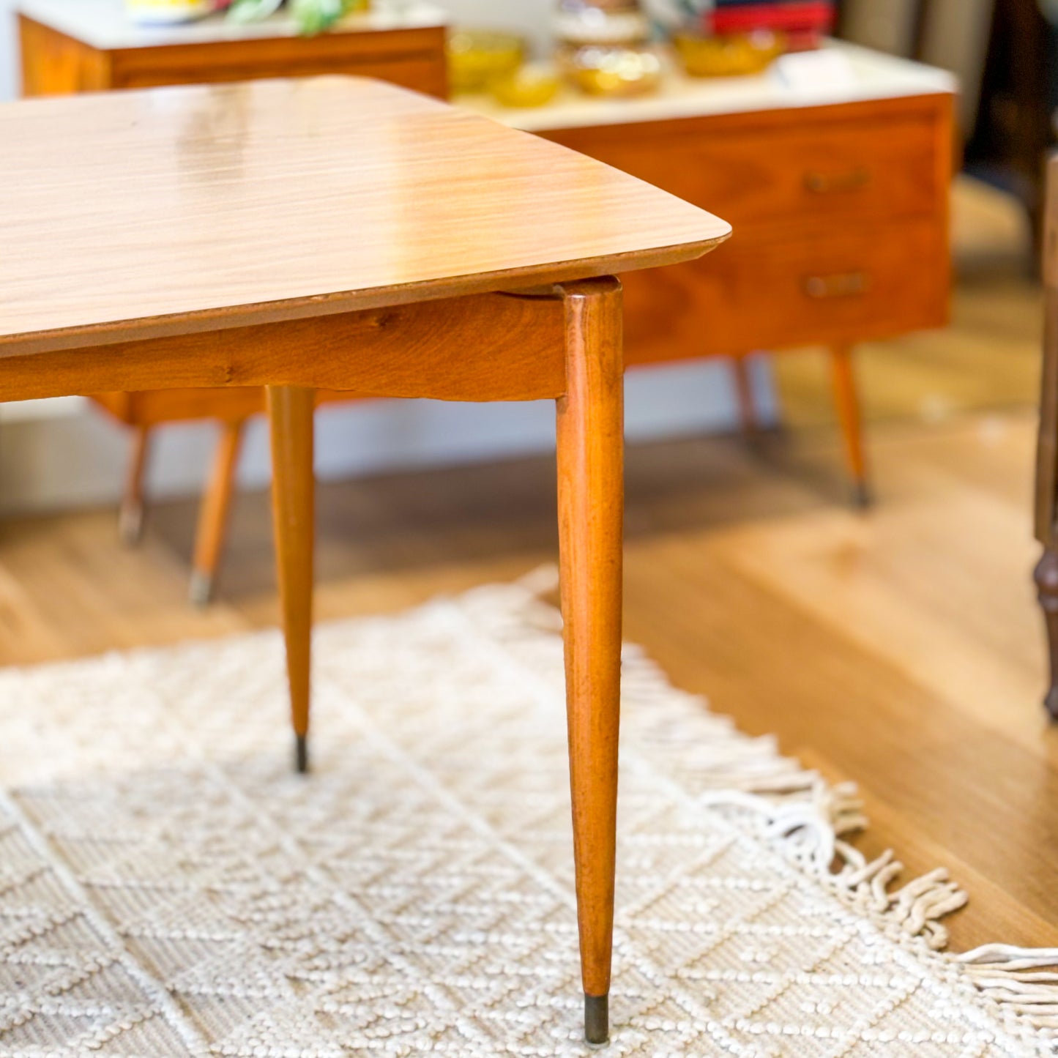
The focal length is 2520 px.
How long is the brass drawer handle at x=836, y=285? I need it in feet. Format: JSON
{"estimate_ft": 0.3}
